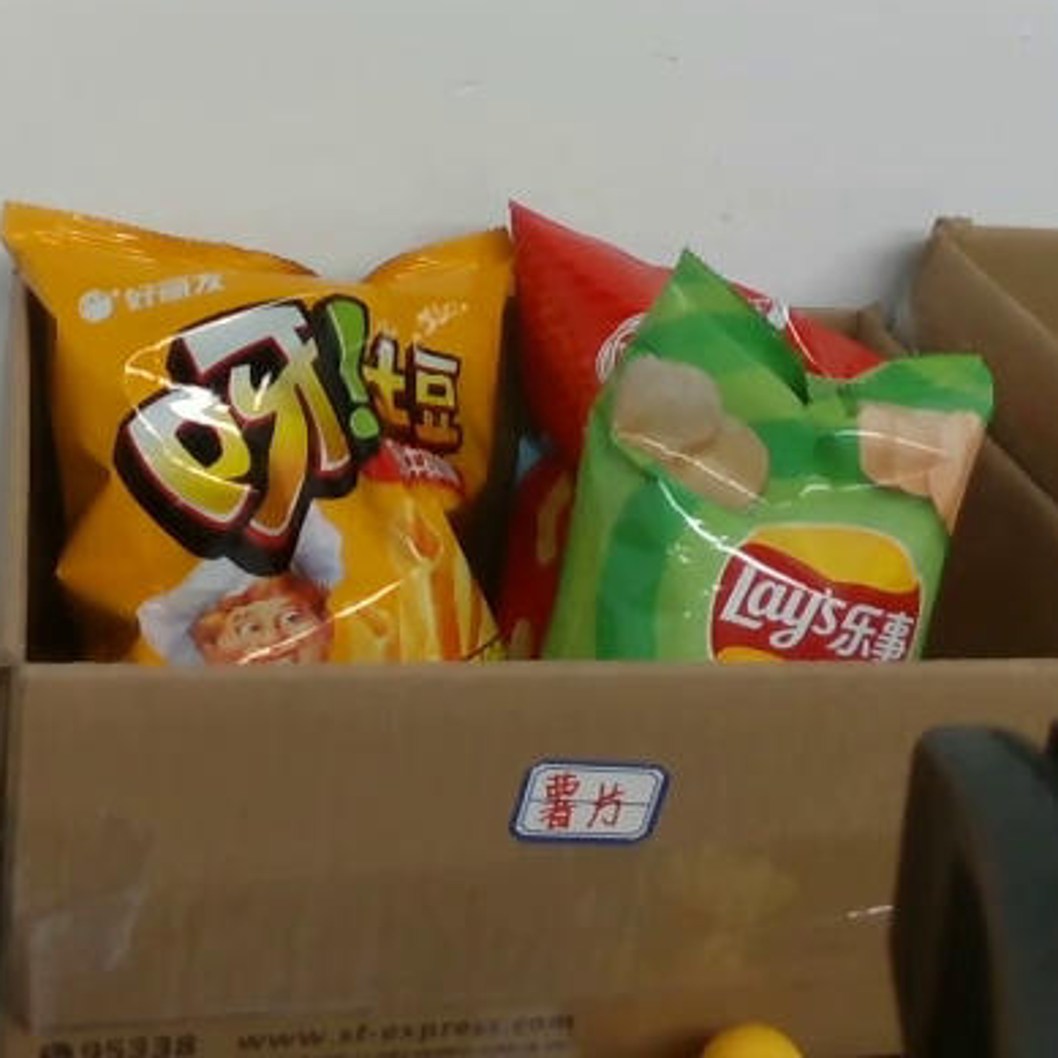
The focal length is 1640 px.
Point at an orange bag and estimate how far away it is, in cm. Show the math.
Pixel: (276, 431)
Endpoints: (56, 433), (491, 442)
Size in pixels = √((491 - 56)² + (442 - 433)²) = 435 px
Physical size ≈ 14.5 cm
Distance from the camera = focal length × physical size / size in pixels = 1640 × 14.5 / 435 = 54.7 cm
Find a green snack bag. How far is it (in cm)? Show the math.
Pixel: (765, 507)
Endpoints: (585, 446), (946, 550)
Size in pixels = √((946 - 585)² + (550 - 446)²) = 376 px
Physical size ≈ 11.0 cm
Distance from the camera = focal length × physical size / size in pixels = 1640 × 11.0 / 376 = 48.0 cm
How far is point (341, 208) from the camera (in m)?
0.578
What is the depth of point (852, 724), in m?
0.427
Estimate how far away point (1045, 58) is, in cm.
58.6
